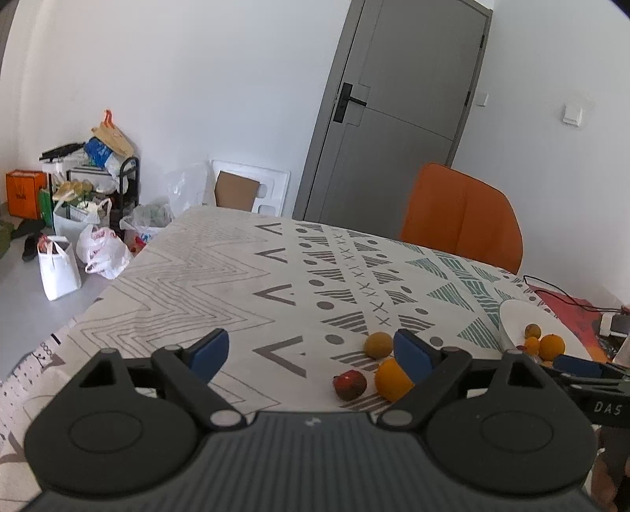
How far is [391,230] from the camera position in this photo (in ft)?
5.98

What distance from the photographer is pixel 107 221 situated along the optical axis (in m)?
1.24

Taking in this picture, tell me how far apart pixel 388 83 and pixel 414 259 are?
4.513ft

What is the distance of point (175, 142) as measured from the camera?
144.0 centimetres

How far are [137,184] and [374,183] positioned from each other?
4.726 ft

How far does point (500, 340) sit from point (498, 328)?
0.104 feet

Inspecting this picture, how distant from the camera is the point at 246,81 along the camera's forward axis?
1.33 m

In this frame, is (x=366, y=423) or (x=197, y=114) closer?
(x=366, y=423)

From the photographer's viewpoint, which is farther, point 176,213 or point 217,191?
point 217,191

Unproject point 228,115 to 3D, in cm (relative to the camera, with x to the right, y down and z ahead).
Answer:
(-46.8, -80.8, 141.4)

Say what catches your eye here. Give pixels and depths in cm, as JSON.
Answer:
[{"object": "desk", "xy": [221, 276], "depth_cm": 30.9}, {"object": "orange", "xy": [393, 379], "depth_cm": 20.8}, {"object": "dark red fruit", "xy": [349, 385], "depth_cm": 20.5}, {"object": "dull yellow-brown fruit", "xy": [378, 345], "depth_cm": 25.4}]

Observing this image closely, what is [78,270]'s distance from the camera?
1.06 meters

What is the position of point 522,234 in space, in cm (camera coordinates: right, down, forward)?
(92.0, -13.0, 104.9)

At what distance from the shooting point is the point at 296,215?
5.664 ft

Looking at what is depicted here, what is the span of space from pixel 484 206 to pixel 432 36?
4.075 ft

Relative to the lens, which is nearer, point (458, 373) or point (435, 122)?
point (458, 373)

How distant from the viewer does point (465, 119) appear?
4.872 ft

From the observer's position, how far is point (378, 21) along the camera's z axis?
1.19 m
